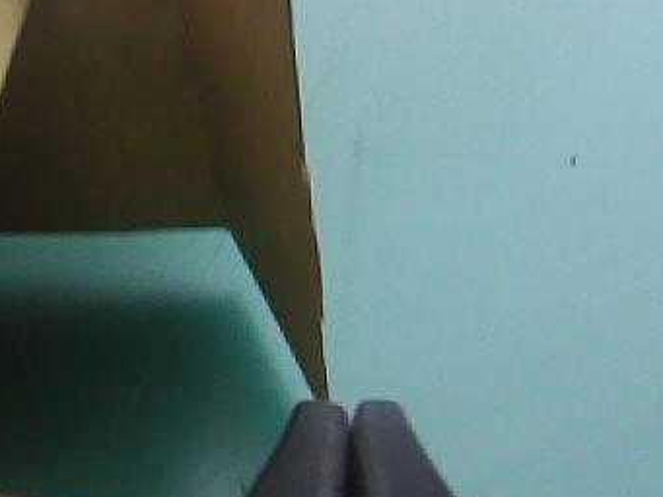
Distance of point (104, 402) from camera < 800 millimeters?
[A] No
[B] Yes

[B]

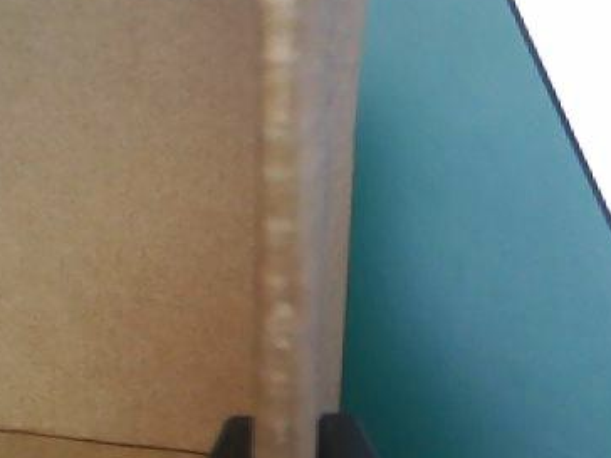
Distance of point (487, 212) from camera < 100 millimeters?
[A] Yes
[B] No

[B]

